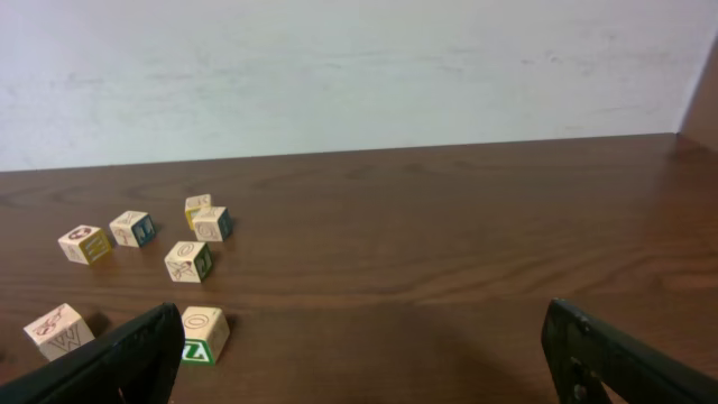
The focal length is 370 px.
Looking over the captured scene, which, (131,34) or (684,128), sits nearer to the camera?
(131,34)

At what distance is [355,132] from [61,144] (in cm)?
48.7

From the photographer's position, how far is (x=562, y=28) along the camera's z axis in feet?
1.72

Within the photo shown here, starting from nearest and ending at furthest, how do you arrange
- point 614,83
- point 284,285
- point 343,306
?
point 343,306 < point 284,285 < point 614,83

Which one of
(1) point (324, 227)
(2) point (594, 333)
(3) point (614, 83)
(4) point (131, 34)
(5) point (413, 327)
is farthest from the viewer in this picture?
(3) point (614, 83)

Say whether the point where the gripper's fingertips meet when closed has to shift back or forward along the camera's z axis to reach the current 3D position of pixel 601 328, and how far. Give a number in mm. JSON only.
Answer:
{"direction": "back", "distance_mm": 20}

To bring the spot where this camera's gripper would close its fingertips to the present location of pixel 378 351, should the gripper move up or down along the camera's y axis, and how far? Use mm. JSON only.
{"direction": "down", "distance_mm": 83}

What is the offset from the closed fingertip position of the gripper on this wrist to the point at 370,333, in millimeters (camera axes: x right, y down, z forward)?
(13, 74, 202)

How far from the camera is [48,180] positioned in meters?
0.58

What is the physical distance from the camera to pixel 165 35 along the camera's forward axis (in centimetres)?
51.3

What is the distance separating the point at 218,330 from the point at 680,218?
1.634 feet

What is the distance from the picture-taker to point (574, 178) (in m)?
0.50

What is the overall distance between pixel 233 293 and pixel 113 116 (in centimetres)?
41.5

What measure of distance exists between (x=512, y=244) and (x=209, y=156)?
482 millimetres

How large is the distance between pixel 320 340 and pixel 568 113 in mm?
544

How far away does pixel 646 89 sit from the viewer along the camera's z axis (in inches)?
22.53

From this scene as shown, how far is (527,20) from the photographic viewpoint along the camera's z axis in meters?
0.52

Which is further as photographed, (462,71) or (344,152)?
(344,152)

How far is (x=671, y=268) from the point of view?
0.34 meters

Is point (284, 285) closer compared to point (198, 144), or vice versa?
point (284, 285)

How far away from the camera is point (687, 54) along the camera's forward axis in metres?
0.55

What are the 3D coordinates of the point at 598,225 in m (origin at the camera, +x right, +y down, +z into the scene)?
(0.273, 0.028, 0.406)

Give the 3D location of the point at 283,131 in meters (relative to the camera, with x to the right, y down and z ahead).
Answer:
(-0.117, -0.110, 0.589)

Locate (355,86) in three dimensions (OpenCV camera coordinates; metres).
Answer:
(-0.001, -0.173, 0.558)

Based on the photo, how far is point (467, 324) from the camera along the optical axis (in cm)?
29.8

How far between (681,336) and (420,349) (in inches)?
7.93

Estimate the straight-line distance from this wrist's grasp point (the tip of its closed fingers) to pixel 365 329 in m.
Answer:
0.22
